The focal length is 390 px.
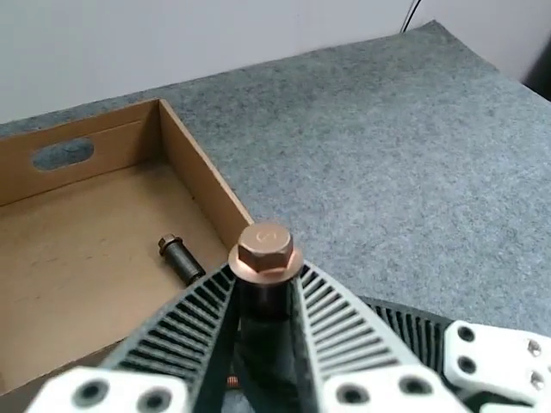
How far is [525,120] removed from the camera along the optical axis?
1.698ft

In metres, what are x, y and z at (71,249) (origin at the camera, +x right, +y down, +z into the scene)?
(-0.166, 0.036, 0.315)

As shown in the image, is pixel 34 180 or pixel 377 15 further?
pixel 377 15

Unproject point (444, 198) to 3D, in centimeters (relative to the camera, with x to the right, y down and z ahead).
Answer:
(17.4, -0.8, 40.2)

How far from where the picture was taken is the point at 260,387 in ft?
0.39

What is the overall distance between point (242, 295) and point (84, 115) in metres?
0.39

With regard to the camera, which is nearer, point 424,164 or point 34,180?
point 34,180

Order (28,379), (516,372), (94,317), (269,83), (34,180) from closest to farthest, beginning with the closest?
(516,372), (28,379), (94,317), (34,180), (269,83)

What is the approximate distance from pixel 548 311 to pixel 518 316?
0.03 meters

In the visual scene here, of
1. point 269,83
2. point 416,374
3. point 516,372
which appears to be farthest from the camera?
point 269,83

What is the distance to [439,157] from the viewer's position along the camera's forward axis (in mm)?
445

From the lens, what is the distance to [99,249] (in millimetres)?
319

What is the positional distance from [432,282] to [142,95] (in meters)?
0.38

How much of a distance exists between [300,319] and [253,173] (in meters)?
0.32

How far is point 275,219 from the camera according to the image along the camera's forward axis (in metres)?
0.36

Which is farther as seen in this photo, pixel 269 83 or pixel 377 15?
pixel 377 15

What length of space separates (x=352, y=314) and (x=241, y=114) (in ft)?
1.32

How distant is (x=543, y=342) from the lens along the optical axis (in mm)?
112

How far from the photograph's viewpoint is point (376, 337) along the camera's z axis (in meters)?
0.08

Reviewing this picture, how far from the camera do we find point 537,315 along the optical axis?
0.32 metres

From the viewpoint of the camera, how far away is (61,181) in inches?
13.92

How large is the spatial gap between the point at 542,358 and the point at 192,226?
28.0 centimetres

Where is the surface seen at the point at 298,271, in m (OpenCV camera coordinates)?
(0.006, 0.019, 0.110)
